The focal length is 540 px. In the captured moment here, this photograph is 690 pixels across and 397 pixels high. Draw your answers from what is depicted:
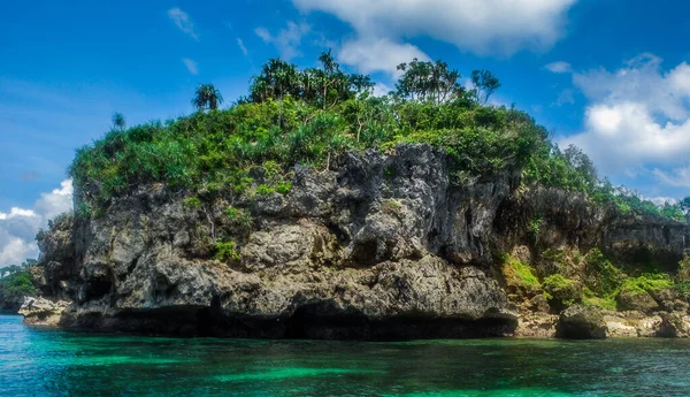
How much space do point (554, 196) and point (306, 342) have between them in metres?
27.0

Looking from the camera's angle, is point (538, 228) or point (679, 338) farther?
point (538, 228)

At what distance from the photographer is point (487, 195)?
38250 millimetres

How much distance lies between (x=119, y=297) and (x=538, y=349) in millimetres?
25590

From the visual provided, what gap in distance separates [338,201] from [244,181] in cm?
649

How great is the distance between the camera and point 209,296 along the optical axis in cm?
3020

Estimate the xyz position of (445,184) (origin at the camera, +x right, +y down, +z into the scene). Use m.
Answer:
(6.72, -0.92, 35.75)

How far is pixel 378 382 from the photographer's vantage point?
17344 millimetres

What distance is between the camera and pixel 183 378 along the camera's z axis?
17.9 m

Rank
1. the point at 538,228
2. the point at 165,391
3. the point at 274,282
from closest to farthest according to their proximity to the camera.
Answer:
the point at 165,391
the point at 274,282
the point at 538,228

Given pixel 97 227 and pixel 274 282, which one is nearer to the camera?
pixel 274 282

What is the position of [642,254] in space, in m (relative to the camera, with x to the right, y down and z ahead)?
(26.66, 5.05, 48.03)

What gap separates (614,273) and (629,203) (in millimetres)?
7454

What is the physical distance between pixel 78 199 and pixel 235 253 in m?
17.6

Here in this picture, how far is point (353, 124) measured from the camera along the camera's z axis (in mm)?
42438

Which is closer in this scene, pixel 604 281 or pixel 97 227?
pixel 97 227

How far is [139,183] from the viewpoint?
37000mm

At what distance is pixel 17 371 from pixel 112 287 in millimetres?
17231

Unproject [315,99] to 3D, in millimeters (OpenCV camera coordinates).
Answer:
(-2914, -9829, 53219)

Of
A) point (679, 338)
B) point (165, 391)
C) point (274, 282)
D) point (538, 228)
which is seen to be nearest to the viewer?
point (165, 391)

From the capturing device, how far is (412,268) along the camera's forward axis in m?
31.5

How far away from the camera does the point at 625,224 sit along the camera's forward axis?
47.8m

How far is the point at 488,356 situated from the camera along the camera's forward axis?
24250 millimetres
